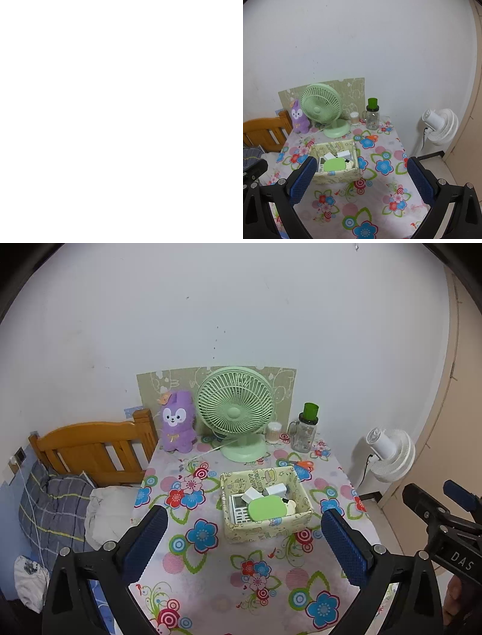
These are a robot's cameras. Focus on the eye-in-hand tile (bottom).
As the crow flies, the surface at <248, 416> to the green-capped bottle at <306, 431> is 256 millimeters.
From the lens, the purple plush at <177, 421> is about 610 millimeters away.
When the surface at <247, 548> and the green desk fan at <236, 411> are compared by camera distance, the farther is the green desk fan at <236, 411>.
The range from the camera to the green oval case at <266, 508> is 432 millimeters.
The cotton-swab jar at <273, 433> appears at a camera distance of 699 millimeters.
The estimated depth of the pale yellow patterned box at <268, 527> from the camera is 371 millimeters.
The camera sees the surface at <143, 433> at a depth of 673 millimeters.
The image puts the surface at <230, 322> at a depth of 493 millimeters.
